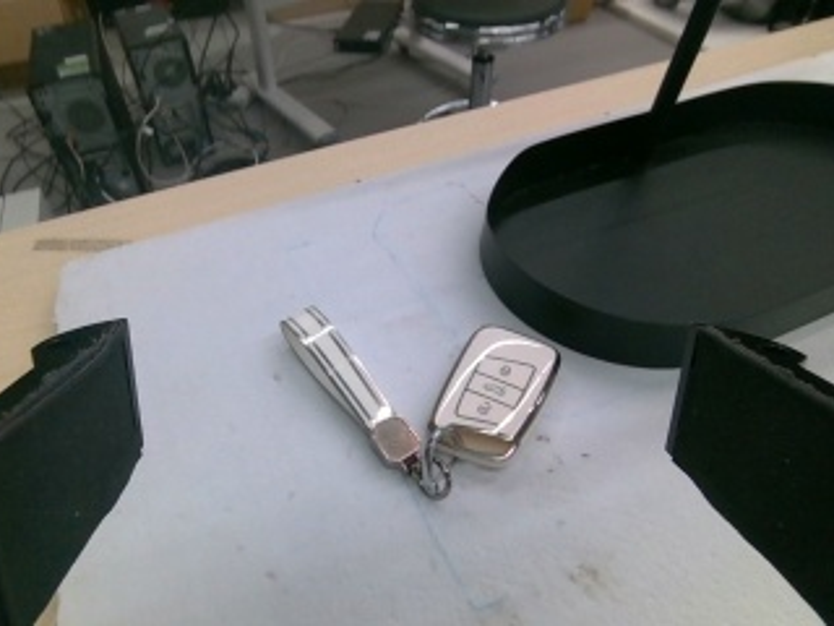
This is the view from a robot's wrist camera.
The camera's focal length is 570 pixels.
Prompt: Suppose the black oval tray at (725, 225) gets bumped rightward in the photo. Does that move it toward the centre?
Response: No.

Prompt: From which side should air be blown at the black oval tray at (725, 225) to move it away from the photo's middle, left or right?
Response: Left.

